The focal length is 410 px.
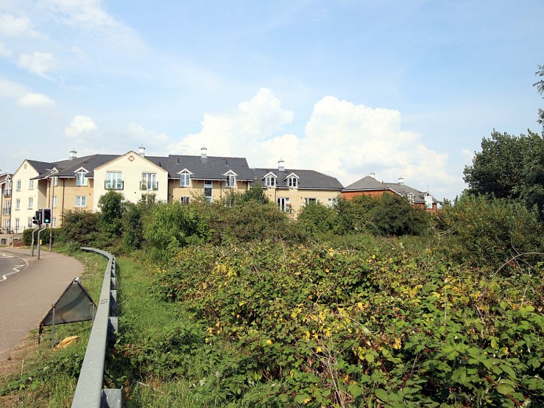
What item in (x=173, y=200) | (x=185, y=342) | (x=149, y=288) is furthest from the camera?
(x=173, y=200)

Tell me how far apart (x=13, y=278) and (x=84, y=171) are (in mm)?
38295

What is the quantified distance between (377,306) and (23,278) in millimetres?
15583

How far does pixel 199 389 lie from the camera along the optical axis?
4561mm

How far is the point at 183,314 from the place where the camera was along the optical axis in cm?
829

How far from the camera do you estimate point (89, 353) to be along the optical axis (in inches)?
144

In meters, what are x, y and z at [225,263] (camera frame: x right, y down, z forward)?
(-1.04, 1.33, 9.09)

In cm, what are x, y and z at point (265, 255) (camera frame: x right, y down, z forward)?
(-15, 118, 926)

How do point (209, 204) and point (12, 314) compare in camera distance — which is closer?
point (12, 314)

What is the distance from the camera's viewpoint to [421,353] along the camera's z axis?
4.05 meters

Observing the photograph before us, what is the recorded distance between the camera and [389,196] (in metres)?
37.8

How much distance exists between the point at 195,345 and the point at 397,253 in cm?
389

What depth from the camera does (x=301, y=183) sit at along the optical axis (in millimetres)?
60784

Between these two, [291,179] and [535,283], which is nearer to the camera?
[535,283]

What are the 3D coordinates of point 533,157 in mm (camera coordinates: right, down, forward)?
(15723, -2812, 24585)

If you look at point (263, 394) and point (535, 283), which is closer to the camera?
point (263, 394)

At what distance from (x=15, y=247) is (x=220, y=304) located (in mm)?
47380

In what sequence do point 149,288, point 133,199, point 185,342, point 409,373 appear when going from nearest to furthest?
point 409,373 < point 185,342 < point 149,288 < point 133,199

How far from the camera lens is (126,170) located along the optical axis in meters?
51.3

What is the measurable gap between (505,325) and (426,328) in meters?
0.70

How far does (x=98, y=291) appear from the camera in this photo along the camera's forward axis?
10927 mm

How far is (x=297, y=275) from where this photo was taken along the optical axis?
6976 millimetres

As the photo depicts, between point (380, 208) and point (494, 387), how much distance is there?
113ft
